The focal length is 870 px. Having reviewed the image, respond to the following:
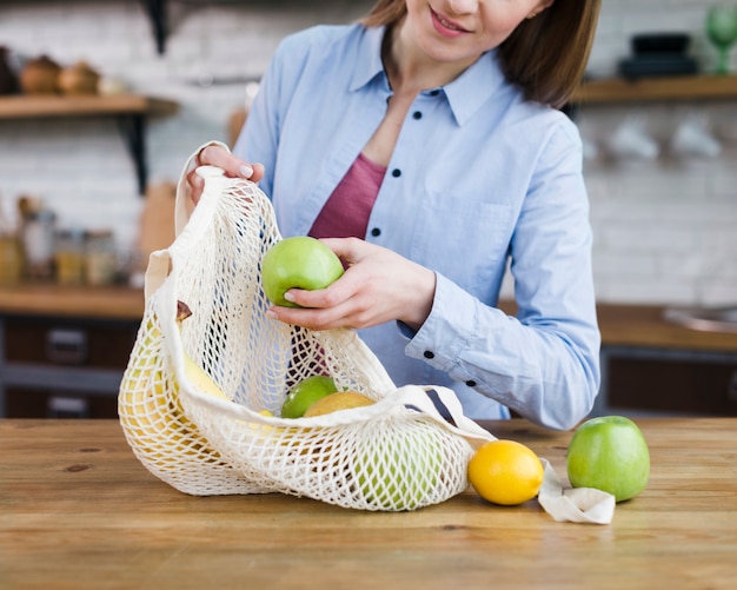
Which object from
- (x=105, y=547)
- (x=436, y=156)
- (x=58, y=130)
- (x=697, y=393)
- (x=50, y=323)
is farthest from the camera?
(x=58, y=130)

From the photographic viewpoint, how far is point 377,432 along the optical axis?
0.89 metres

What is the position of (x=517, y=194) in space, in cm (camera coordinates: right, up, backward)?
(24, 16, -140)

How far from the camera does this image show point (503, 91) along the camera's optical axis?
4.93ft

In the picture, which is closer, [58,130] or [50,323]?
[50,323]

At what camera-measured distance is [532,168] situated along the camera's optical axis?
1.40m

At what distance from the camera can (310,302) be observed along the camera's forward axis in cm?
98

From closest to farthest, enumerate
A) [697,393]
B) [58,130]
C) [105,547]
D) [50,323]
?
1. [105,547]
2. [697,393]
3. [50,323]
4. [58,130]

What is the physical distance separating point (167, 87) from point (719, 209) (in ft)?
7.04

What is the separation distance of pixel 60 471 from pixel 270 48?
2578mm

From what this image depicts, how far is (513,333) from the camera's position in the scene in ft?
4.00

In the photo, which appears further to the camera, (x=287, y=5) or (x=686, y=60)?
(x=287, y=5)

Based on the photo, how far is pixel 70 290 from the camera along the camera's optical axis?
10.5 ft

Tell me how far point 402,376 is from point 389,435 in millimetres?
585

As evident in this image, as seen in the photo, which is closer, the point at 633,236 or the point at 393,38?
the point at 393,38

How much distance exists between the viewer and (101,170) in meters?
3.62

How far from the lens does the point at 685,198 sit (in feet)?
9.84

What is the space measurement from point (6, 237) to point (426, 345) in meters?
2.79

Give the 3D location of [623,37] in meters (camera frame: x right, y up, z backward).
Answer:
(0.88, 0.89, -3.02)

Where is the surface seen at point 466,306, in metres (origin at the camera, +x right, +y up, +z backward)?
(0.13, -0.02, -1.17)

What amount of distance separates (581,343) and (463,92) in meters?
0.47

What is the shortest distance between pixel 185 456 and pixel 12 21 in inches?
130

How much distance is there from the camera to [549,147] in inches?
55.4
